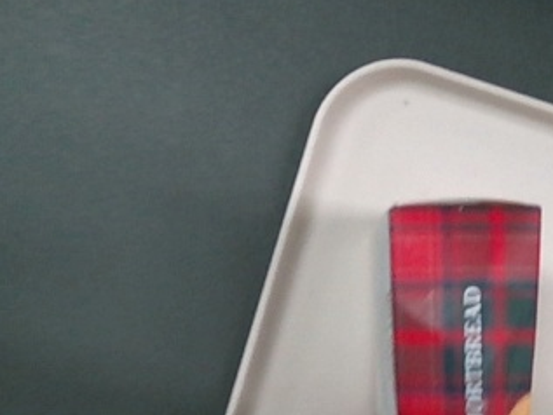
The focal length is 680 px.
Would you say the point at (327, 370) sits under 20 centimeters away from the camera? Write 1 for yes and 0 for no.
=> 0
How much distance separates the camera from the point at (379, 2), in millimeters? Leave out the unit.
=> 279
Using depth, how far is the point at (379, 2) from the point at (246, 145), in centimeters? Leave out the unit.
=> 7.7
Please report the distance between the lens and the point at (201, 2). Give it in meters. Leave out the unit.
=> 0.286
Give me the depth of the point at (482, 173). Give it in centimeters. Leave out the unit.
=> 27.1
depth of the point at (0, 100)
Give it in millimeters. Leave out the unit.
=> 291
